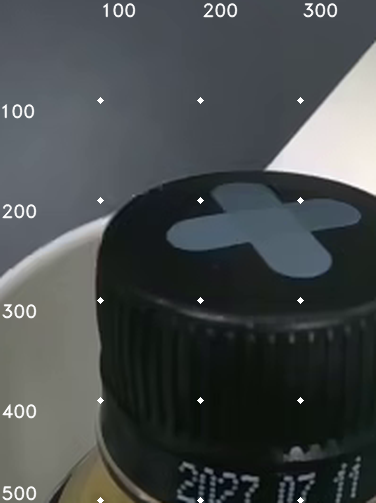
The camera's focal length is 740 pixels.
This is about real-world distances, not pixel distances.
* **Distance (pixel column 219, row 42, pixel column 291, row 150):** 533 mm
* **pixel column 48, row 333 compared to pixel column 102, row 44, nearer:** pixel column 48, row 333
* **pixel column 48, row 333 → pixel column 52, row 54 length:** 795 mm
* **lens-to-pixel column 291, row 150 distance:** 482 mm
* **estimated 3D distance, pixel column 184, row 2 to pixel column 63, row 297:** 800 mm
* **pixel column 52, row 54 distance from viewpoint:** 1019 mm
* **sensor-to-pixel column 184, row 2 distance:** 999 mm
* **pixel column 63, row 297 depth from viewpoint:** 277 mm
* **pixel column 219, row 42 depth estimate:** 974 mm
